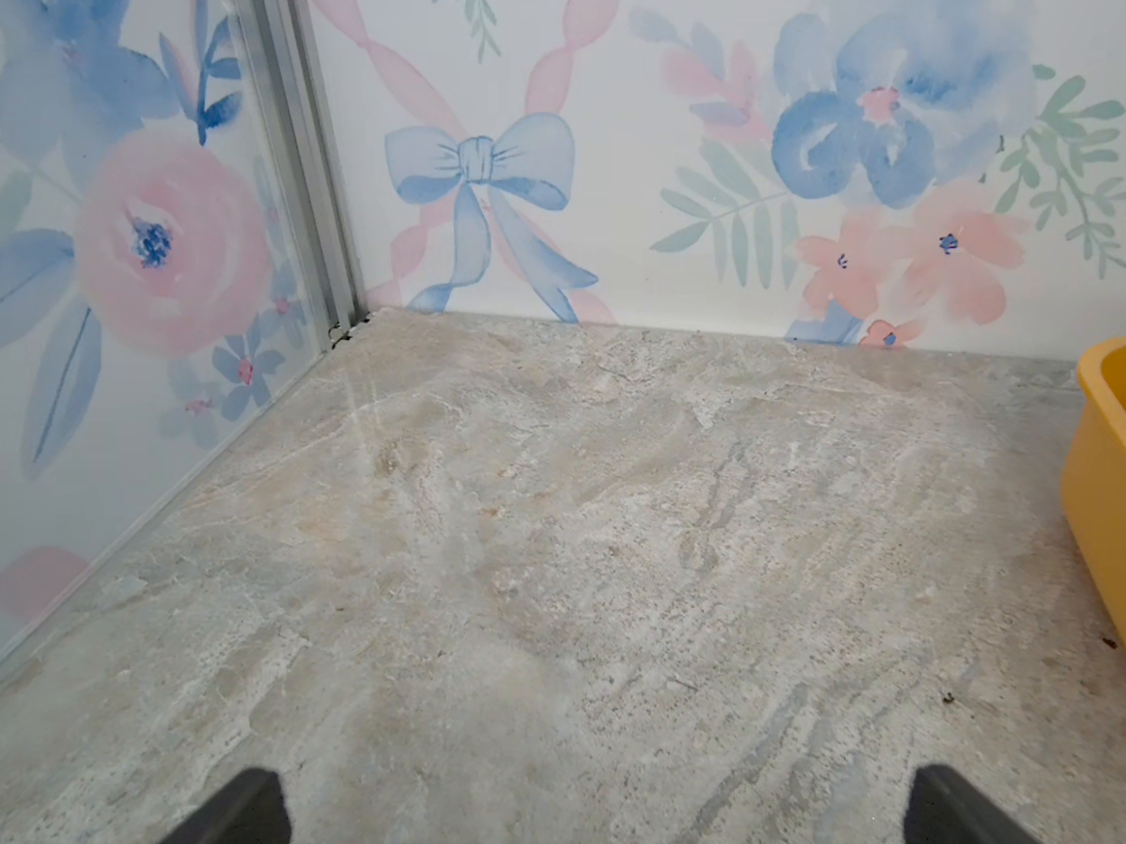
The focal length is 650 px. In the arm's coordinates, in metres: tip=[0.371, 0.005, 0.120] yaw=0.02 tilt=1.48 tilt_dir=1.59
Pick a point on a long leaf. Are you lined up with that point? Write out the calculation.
Long leaf: at (74, 347)
Where the gripper would land if lowered vertically: below the picture
Offset right in the picture: about -0.264 m
Offset up in the picture: about 0.244 m
Picture right, in the arm's axes = (cos(yaw), sin(yaw)) = (cos(0.02), sin(0.02)) = (1.000, 0.020)
Picture up, in the arm's axes = (-sin(yaw), cos(yaw)) = (-0.020, 1.000)
Move = offset right * picture right + offset up * picture up = -0.264 * (1.000, 0.020) + 0.244 * (-0.020, 1.000) = (-0.269, 0.239) m
Target = tip + move = (0.371, 0.005) + (-0.269, 0.239) = (0.102, 0.244) m
Distance to move = sqrt((-0.269)^2 + 0.239^2) = 0.360 m
Lined up (within 0.02 m)? 0.360 >= 0.02, so no
